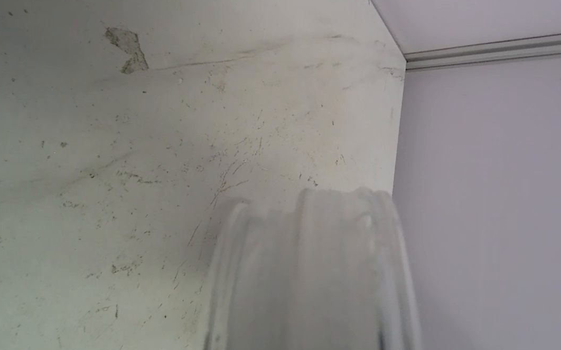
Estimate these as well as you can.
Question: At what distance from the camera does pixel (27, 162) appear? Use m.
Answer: 0.209m

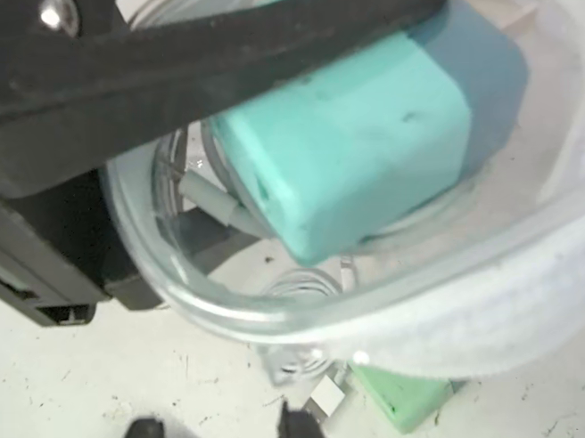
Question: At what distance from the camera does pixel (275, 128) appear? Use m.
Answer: 0.096m

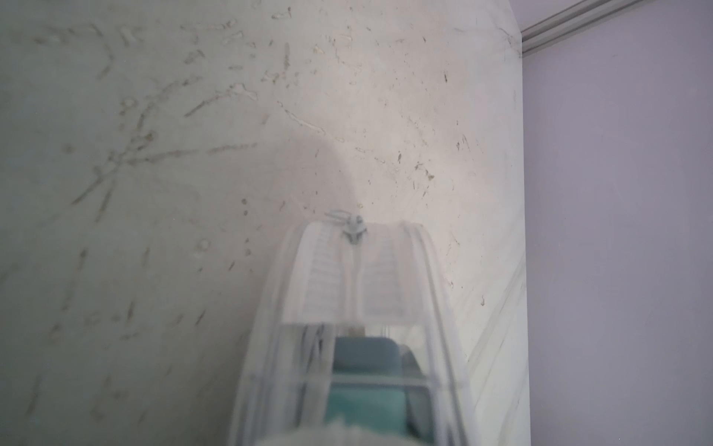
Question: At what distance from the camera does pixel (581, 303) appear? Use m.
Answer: 0.388m

